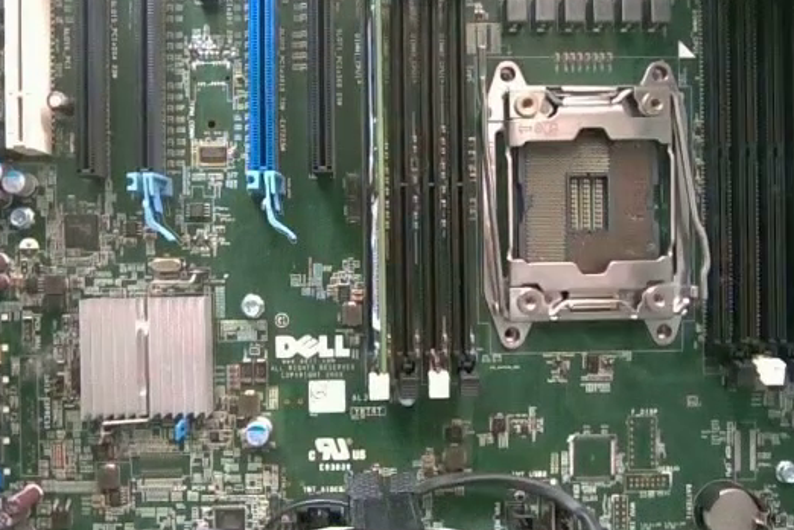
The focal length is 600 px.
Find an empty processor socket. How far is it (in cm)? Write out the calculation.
Pixel: (597, 203)
Endpoints: (591, 87), (595, 319)
Size in pixels = √((595 − 591)² + (319 − 87)²) = 232 px
Physical size ≈ 8.3 cm
Depth = focal length × physical size ÷ size in pixels = 600 × 8.3 ÷ 232 = 21.5 cm
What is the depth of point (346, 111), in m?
0.217
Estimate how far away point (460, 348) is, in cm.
21.3
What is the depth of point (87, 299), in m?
0.210
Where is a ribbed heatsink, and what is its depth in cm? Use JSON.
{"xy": [145, 357], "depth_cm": 21.0}
